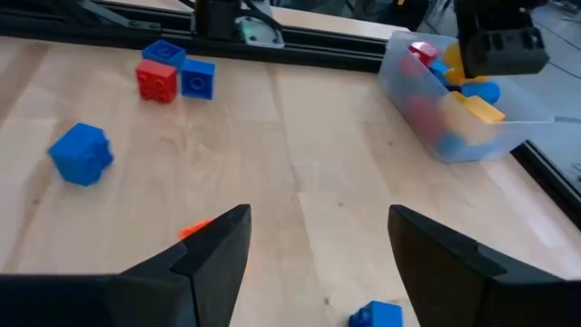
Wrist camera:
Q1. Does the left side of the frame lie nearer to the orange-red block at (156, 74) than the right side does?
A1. yes

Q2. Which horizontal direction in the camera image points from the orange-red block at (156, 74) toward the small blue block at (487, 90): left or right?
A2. right

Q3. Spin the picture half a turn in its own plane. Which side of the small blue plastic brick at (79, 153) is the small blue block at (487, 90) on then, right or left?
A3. left

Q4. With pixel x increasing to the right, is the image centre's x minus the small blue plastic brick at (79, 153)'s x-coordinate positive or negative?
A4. positive

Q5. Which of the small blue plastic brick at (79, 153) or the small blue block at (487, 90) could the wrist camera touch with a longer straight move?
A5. the small blue block

